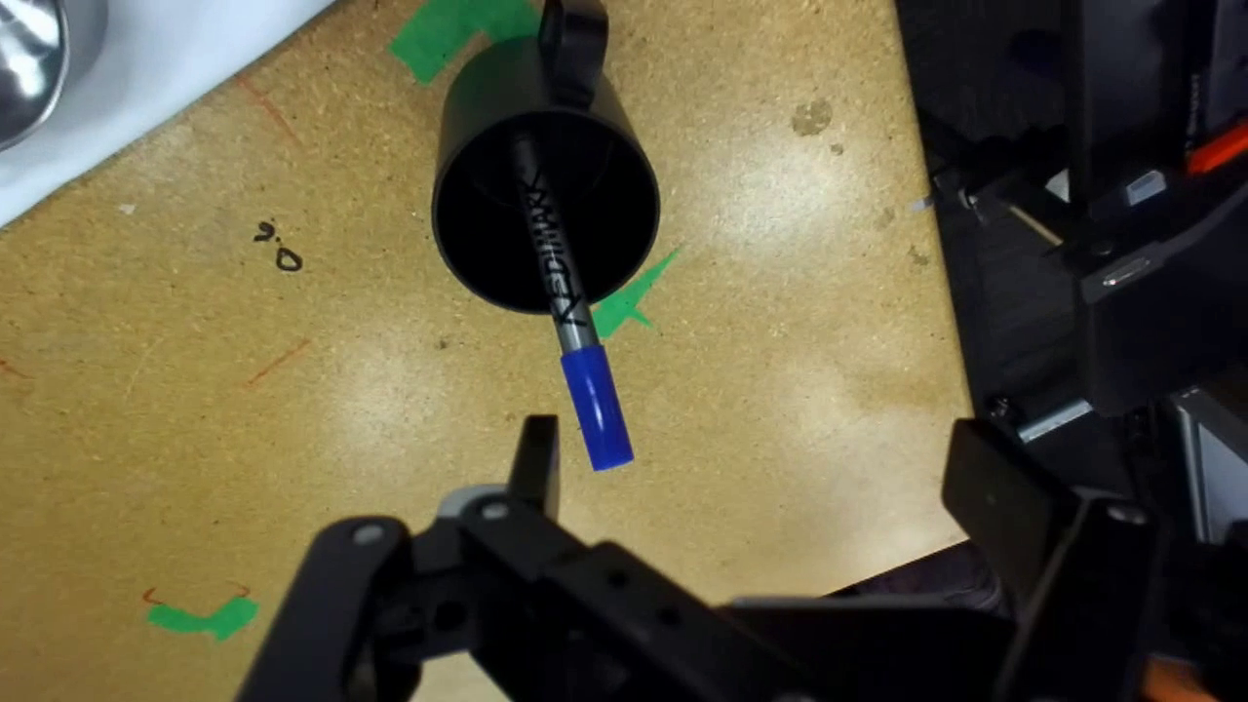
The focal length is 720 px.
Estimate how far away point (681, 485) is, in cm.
51.6
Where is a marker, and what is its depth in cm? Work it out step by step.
Position in the image: (587, 371)
Opposite edges: (520, 132), (613, 467)
Size in the image = sqrt((613 - 520)^2 + (467 - 132)^2) = 348 px
Physical size ≈ 12.8 cm
Depth = focal length * physical size / size in the image = 720 * 12.8 / 348 = 26.5 cm
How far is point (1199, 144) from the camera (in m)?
0.312
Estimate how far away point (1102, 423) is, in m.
1.613
